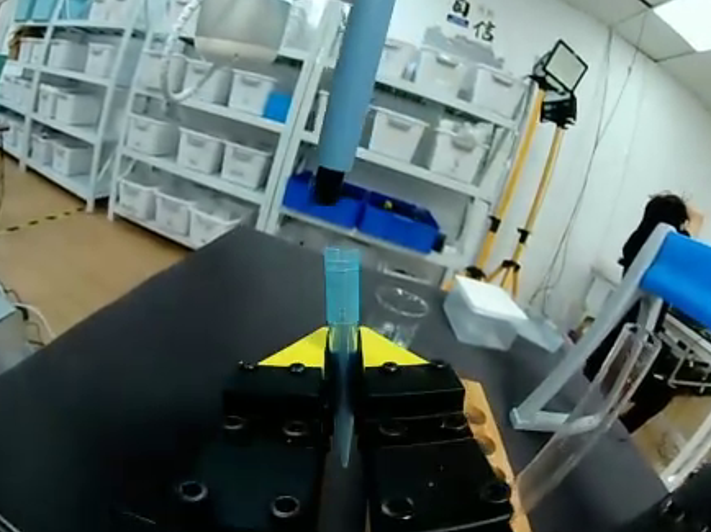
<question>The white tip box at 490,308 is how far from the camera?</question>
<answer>0.50 meters</answer>
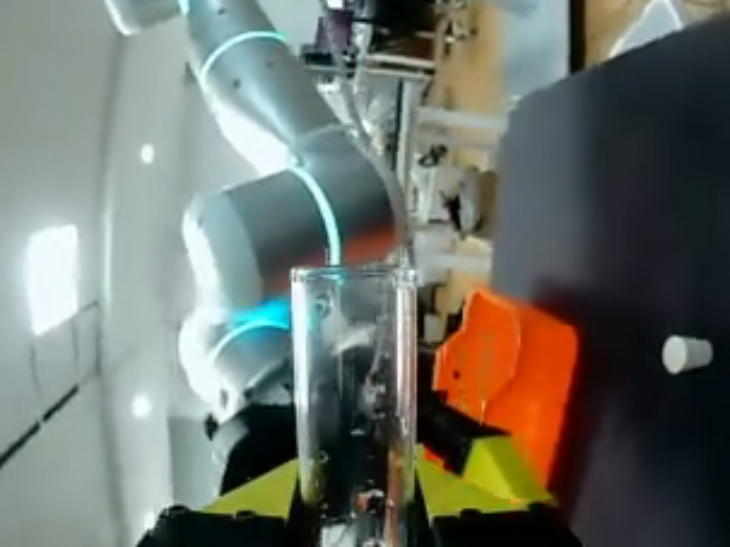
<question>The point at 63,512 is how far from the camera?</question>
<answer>2.85 meters</answer>
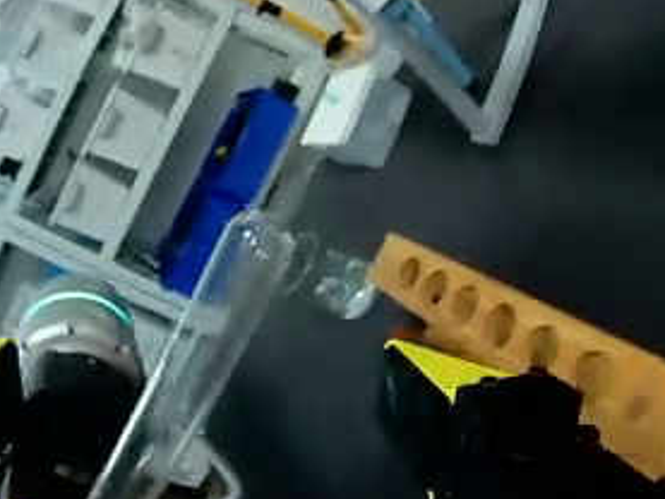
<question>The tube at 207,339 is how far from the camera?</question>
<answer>0.13 meters</answer>
